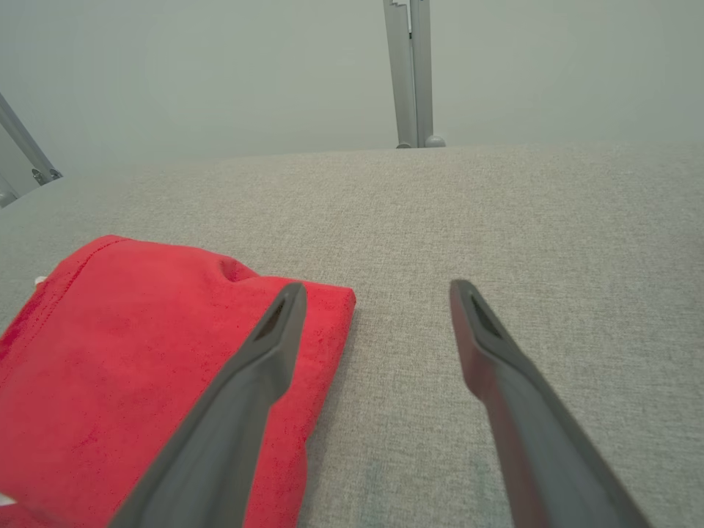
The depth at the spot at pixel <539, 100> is 24.3 in.
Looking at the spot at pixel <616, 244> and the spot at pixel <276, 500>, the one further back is the spot at pixel <616, 244>.
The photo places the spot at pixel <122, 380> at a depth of 7.1 in.
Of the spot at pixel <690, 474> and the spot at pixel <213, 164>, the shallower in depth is the spot at pixel <690, 474>.
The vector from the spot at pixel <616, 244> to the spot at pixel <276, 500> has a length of 10.0 in.
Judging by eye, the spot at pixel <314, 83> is 27.3 in from the camera.
